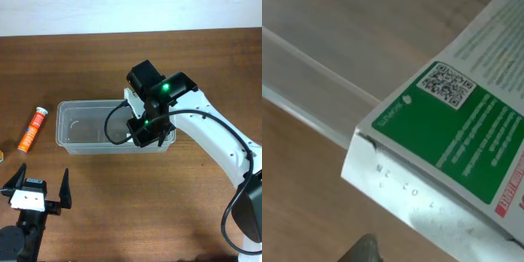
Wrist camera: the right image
| distance camera to the white-and-green carton at x=473, y=136 | 99 mm |
| lens-to-point at x=444, y=65 distance | 114 mm |
| the point at x=273, y=41 ↔ the point at x=355, y=141 distance | 166 mm |
| the point at x=385, y=32 z-depth | 210 mm |
| spatial distance the point at x=385, y=32 to the white-and-green carton at x=473, y=136 | 127 mm |
| the point at x=402, y=147 distance to camera | 92 mm |
